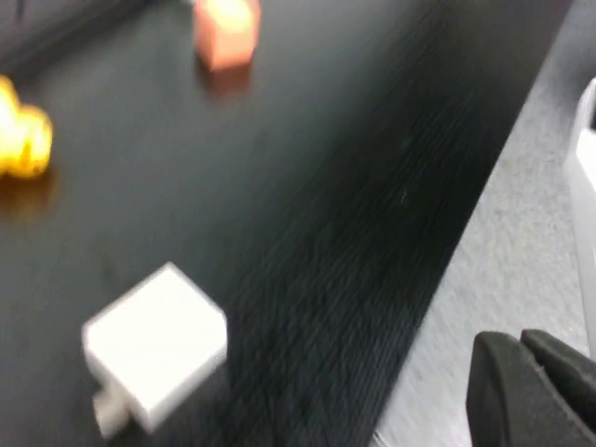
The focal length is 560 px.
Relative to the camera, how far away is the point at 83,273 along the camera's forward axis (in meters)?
0.324

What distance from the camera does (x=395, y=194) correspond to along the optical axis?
0.393 meters

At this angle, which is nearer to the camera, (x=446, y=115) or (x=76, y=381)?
(x=76, y=381)

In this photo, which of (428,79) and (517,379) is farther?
(428,79)

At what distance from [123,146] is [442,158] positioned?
0.232 meters

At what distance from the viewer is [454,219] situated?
0.383 meters

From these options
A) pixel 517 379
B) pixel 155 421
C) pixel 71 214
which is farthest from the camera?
pixel 71 214

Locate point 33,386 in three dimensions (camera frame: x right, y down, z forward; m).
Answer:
(-0.128, 0.077, 0.280)

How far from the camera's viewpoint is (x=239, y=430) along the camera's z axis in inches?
10.80

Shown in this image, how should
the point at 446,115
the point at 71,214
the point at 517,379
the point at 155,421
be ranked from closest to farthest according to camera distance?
the point at 517,379 < the point at 155,421 < the point at 71,214 < the point at 446,115

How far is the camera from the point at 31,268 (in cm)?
32.2

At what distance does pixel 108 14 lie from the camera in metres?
0.479

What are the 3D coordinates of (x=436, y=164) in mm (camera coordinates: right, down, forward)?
(105, -50, 418)

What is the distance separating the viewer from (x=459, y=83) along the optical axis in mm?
490

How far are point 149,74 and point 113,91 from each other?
3.5 centimetres

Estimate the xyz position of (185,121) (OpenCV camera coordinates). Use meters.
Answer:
(-0.080, -0.081, 0.417)

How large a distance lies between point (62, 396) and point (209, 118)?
0.740ft

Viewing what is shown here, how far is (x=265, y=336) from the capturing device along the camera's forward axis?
30.9 centimetres

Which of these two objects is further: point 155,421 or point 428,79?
point 428,79

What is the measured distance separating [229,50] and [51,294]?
0.238 m

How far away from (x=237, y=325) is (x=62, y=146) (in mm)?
184

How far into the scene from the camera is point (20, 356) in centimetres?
28.9

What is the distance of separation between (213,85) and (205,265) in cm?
17.8
